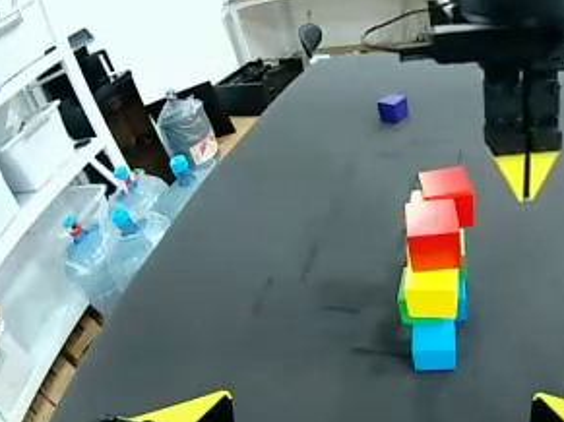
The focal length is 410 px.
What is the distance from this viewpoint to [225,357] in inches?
13.26

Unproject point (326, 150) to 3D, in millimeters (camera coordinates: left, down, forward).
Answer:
(-59, -83, 547)

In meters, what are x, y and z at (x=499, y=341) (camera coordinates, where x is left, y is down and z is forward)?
(-0.160, 0.098, 0.263)

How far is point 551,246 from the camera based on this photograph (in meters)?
0.309

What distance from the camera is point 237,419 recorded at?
0.287 m

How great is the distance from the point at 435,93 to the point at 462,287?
41.6 centimetres

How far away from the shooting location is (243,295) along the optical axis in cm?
38.8

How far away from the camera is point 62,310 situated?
4.883ft

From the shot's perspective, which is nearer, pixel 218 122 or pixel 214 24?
pixel 218 122

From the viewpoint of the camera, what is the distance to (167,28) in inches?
95.88

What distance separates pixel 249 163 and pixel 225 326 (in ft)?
0.909

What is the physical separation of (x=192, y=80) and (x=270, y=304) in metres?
2.596

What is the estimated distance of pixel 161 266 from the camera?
0.465 m

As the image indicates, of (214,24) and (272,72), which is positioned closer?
(272,72)

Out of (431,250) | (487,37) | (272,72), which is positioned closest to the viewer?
(487,37)

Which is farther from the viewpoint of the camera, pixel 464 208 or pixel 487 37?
pixel 464 208

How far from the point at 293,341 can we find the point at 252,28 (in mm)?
3174

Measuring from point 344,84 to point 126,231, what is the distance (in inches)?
33.06

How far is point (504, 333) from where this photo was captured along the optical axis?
26.5 cm

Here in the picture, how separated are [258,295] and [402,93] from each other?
422 mm

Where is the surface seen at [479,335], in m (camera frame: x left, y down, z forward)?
(-0.148, 0.095, 0.273)

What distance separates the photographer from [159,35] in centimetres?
240.2

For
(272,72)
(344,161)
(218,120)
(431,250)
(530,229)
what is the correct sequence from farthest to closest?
(272,72), (218,120), (344,161), (530,229), (431,250)
